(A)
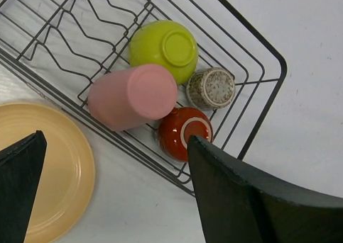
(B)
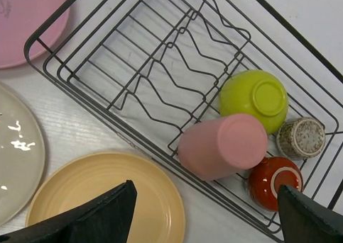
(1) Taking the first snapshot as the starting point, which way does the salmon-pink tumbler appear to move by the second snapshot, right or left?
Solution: right
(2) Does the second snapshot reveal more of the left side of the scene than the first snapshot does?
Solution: yes
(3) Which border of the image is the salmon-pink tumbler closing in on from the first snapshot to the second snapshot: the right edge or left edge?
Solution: right edge
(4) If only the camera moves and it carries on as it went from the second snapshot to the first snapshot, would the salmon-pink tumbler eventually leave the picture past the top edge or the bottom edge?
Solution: the top edge
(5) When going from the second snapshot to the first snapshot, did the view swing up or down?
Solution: down
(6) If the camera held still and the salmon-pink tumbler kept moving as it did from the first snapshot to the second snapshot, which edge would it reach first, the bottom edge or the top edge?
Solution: the bottom edge
